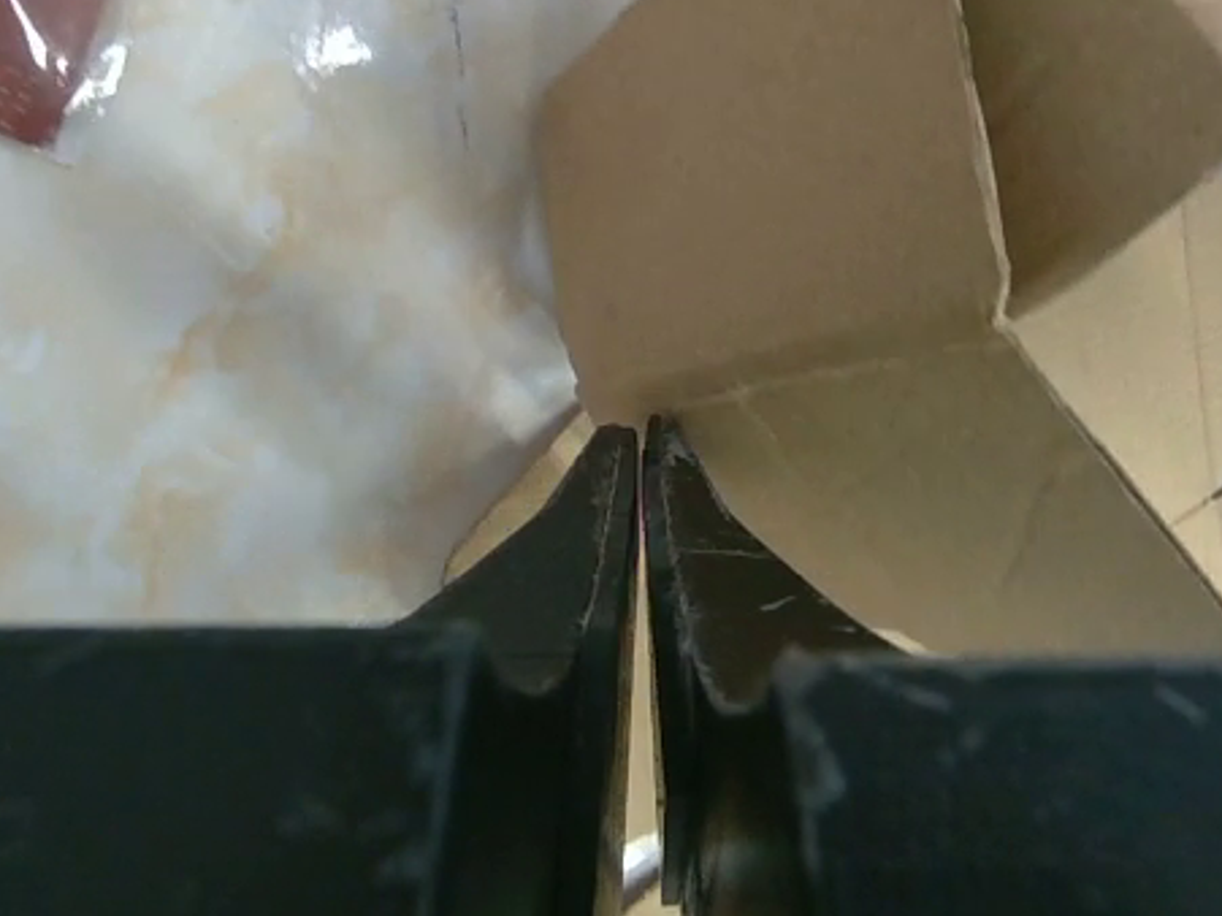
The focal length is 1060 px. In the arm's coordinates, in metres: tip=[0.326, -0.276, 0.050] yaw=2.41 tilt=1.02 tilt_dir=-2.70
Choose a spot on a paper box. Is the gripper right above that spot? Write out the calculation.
Paper box: pixel (892, 218)
Going straight down, the gripper lands at: (638, 452)
Offset right in the image ~ -0.003 m
Offset up in the image ~ 0.027 m
Image right, in the arm's axes = (cos(yaw), sin(yaw)) = (cos(2.41), sin(2.41)) = (-0.744, 0.668)
Image up, in the arm's axes = (-sin(yaw), cos(yaw)) = (-0.668, -0.744)
Move = offset right * image right + offset up * image up = -0.003 * (-0.744, 0.668) + 0.027 * (-0.668, -0.744) = (-0.016, -0.022) m
Goal = tip + move = (0.326, -0.276) + (-0.016, -0.022) = (0.310, -0.298) m
Length of the move = sqrt((-0.016)**2 + (-0.022)**2) = 0.027 m
Lined up (within 0.02 m)? 0.027 >= 0.02, so no
